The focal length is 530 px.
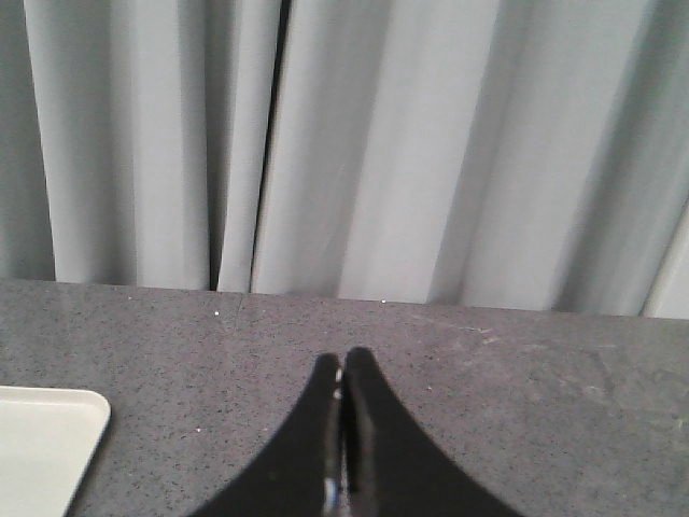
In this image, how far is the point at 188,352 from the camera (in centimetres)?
56.8

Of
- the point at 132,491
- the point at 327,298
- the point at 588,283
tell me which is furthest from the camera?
the point at 588,283

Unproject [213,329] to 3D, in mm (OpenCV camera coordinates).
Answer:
(-146, 95, 609)

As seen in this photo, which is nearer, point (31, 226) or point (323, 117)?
point (323, 117)

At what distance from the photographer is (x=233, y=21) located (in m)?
0.566

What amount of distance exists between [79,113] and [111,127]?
0.125 ft

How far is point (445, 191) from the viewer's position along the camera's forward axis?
0.637 meters

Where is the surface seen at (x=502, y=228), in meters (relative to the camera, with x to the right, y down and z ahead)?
(0.212, -0.023, 0.699)

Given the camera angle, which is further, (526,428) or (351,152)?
(351,152)

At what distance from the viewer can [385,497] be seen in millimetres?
64

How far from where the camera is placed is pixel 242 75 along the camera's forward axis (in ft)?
1.869

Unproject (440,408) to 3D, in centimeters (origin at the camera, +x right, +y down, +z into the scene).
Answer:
(10.0, 16.2, 53.1)

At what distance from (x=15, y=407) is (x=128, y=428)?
102 mm

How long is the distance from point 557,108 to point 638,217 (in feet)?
0.621

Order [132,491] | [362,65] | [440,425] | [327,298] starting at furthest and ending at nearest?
1. [327,298]
2. [362,65]
3. [440,425]
4. [132,491]

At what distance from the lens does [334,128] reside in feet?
2.046

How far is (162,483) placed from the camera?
1.390 feet

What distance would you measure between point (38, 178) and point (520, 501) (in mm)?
628

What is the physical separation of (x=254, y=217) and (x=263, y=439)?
0.274 meters

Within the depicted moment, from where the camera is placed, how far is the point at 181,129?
1.924 ft

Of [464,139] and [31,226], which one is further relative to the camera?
[31,226]

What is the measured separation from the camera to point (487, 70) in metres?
0.579

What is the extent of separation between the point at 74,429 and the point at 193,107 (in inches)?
13.38
